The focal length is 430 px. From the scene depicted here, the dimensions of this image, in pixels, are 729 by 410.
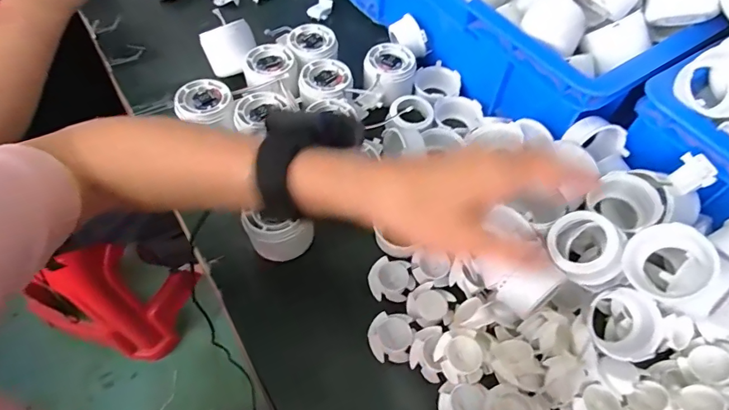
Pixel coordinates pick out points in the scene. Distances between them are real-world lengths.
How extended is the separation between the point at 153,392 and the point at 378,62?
940 millimetres

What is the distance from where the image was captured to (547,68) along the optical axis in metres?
0.390

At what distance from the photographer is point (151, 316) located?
0.973 metres

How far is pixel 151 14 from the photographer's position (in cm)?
61.5

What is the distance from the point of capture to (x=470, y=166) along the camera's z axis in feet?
0.783

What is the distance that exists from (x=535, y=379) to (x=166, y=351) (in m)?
0.992

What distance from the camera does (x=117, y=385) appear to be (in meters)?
1.010

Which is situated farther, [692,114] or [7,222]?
[692,114]

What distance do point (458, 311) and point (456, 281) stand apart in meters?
0.026

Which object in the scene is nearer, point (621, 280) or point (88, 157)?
point (88, 157)

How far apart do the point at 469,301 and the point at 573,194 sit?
0.131 meters

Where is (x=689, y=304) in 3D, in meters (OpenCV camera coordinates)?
(0.236, 0.072, 0.312)

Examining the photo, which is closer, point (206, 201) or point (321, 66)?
point (206, 201)

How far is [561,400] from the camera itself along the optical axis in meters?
0.314

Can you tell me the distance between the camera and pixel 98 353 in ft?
3.378

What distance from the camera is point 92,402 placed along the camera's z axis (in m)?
0.988

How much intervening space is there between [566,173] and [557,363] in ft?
0.525

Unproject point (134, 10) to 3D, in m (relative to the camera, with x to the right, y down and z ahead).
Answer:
(-0.322, -0.272, 0.600)

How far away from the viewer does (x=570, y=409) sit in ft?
1.072

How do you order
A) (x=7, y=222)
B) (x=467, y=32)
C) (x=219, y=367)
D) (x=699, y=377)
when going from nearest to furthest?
(x=7, y=222), (x=699, y=377), (x=467, y=32), (x=219, y=367)

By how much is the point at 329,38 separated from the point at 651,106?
334 mm

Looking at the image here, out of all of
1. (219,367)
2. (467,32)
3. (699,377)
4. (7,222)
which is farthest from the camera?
(219,367)

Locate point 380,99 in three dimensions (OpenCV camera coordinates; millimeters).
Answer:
(18, -119, 481)
